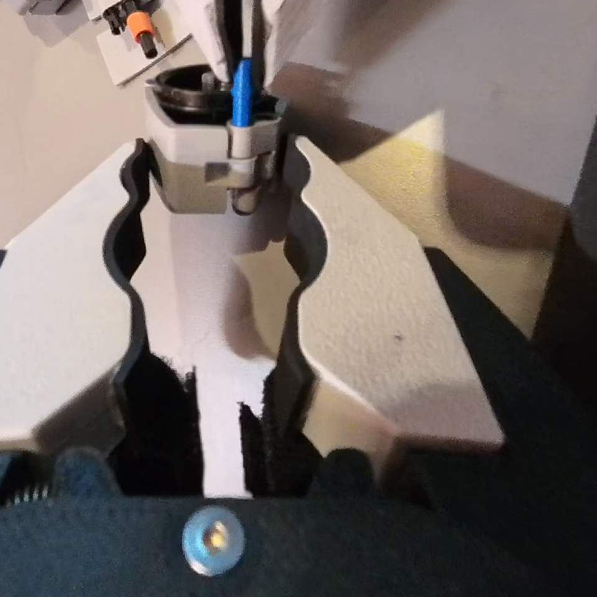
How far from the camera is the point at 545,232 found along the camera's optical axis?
13.3cm

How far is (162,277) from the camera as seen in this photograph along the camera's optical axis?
167 mm

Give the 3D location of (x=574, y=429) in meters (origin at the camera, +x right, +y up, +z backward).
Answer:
(0.033, -0.014, -0.074)

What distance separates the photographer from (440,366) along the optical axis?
0.257 feet

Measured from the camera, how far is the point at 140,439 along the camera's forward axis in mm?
170

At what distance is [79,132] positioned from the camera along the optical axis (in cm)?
17.3

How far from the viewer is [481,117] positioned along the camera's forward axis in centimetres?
13.4

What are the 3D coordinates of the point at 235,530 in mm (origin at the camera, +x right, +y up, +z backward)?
(-7, -22, -56)

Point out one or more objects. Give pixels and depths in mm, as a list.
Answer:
- grey block (203, 163): 116 mm
- blue pin (242, 98): 109 mm

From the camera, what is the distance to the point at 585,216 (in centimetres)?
12.2

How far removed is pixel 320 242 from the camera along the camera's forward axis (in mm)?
97
